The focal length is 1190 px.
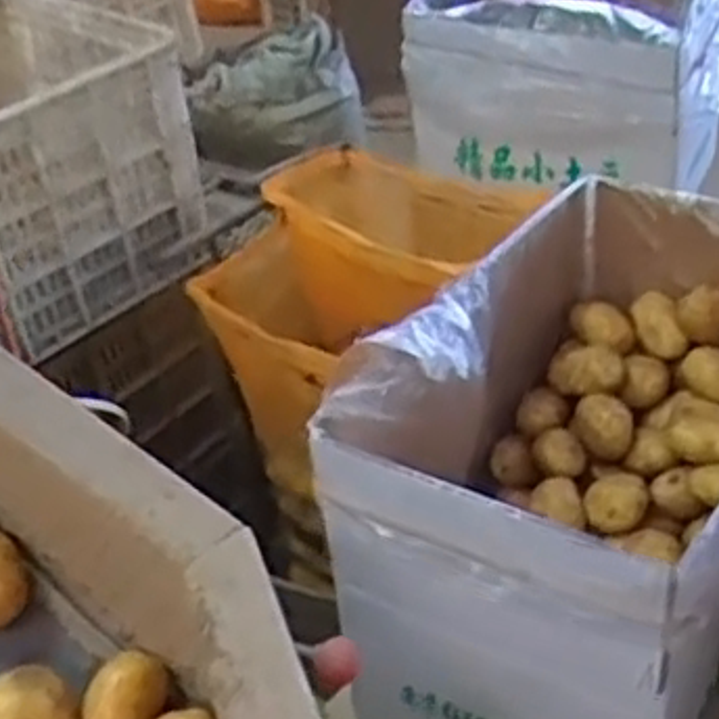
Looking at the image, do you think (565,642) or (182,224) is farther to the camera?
(182,224)

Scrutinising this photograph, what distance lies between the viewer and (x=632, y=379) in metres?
0.960

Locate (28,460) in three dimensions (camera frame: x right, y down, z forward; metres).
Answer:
(-0.172, 0.053, 0.634)

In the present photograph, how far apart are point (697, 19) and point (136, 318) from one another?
865 millimetres

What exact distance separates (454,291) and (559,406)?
182 mm

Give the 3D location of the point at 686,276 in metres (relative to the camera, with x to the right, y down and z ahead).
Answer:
(0.286, -0.073, 1.023)

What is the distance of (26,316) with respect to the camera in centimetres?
141.7

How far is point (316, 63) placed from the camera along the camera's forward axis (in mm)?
1927

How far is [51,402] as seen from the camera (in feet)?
2.124

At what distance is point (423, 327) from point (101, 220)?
779 millimetres

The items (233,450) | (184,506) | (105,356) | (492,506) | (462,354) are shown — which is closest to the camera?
(184,506)

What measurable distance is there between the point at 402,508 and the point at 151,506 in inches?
7.16

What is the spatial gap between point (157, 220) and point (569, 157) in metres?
0.600

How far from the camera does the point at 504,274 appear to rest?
2.936ft

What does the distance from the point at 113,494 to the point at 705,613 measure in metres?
0.328

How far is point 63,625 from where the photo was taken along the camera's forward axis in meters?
0.669

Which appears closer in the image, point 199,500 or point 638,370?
point 199,500

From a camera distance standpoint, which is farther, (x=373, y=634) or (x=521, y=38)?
(x=521, y=38)

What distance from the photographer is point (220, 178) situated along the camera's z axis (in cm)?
197.8

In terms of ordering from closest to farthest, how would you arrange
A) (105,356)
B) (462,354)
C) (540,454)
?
(462,354)
(540,454)
(105,356)

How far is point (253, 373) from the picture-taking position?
4.635ft

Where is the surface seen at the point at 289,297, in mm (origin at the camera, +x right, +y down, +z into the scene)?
(-89, -79, 1537)

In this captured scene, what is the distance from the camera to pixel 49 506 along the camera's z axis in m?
0.645
